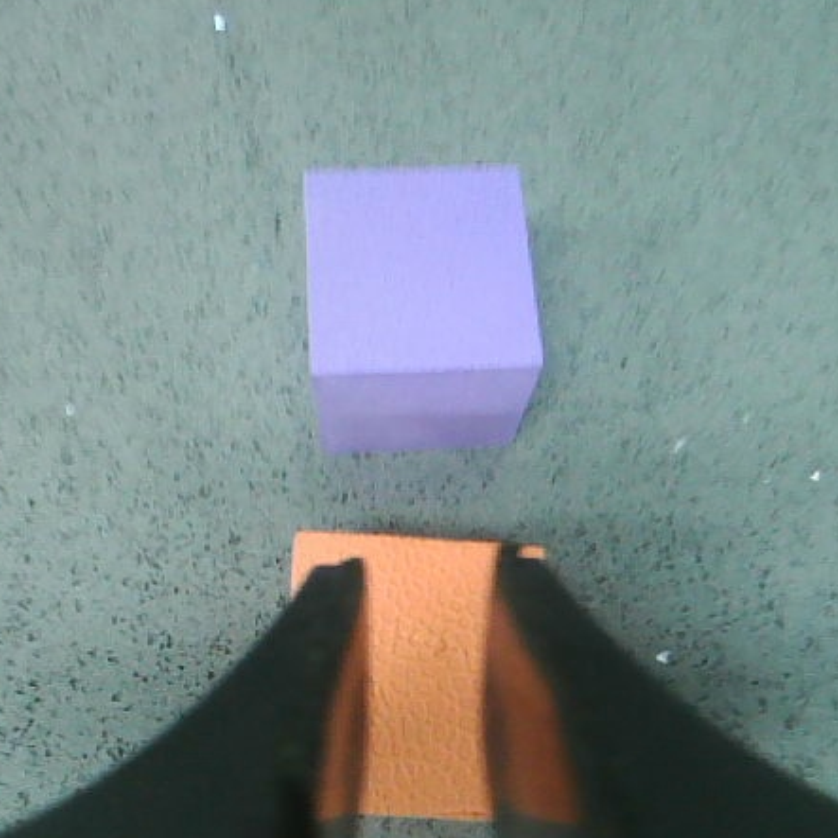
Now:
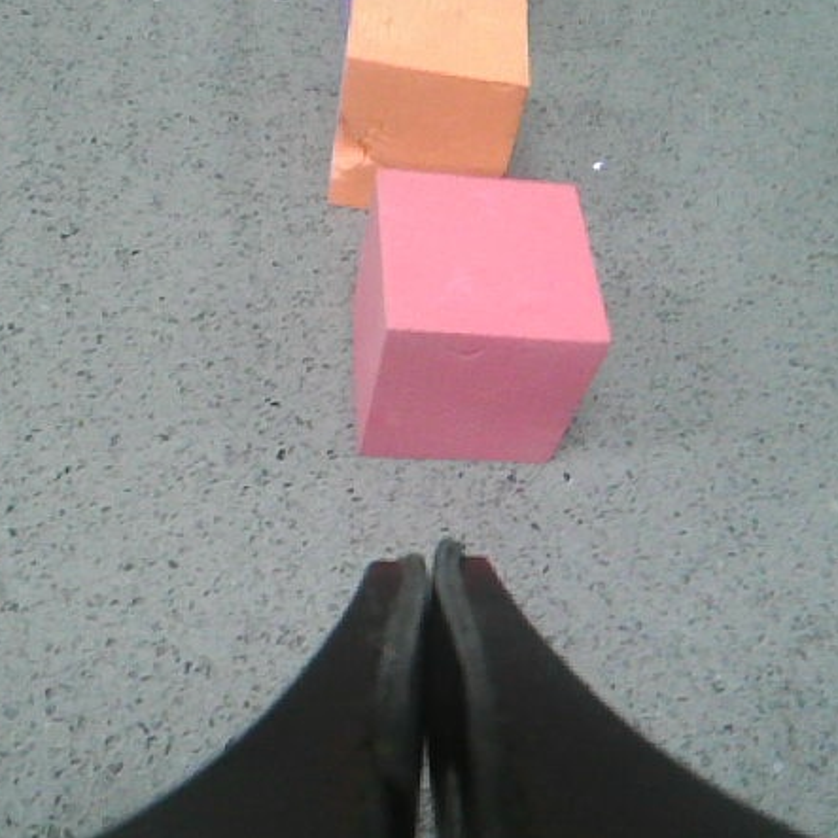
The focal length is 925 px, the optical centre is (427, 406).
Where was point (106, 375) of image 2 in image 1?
out of view
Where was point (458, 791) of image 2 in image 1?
on the gripper
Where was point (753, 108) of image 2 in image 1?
out of view
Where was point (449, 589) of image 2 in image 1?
on the gripper
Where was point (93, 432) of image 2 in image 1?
out of view
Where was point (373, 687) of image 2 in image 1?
on the gripper
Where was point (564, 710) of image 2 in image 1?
on the gripper
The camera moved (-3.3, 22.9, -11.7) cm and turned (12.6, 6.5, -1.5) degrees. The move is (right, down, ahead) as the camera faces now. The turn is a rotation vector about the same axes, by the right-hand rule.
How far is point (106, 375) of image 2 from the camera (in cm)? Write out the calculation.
Same point in image 1: out of view, so can't triangulate
Estimated depth ≈ 27.5 cm
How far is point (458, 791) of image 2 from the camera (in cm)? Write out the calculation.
Same point in image 1: it moves with the camera, so can't triangulate
Estimated depth ≈ 8.3 cm
